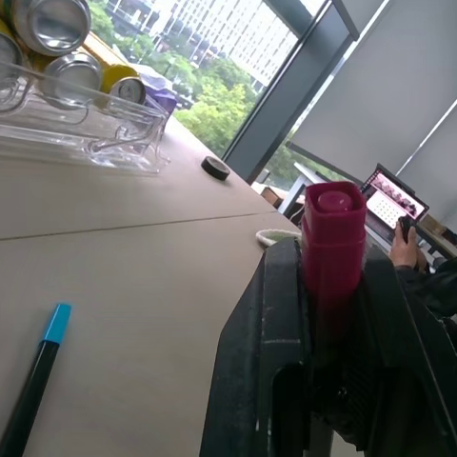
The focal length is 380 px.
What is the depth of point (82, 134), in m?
0.39
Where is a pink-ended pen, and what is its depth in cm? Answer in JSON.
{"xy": [332, 243], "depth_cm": 6.4}
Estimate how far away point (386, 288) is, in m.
0.07
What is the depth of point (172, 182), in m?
0.51
